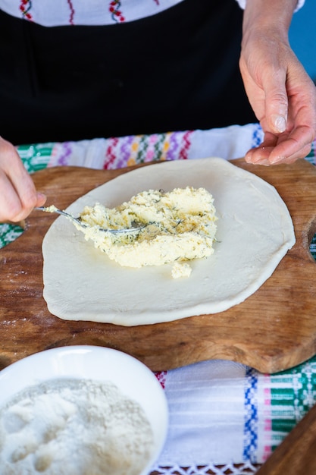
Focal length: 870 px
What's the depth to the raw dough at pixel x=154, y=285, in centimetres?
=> 86.3 centimetres.
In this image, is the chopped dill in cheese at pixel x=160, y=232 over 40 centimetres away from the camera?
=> Yep.
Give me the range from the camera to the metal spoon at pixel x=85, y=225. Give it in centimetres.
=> 89.6 centimetres.
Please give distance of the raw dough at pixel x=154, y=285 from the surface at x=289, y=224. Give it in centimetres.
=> 15.9 centimetres.
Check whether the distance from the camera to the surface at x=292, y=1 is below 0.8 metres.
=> Nope.
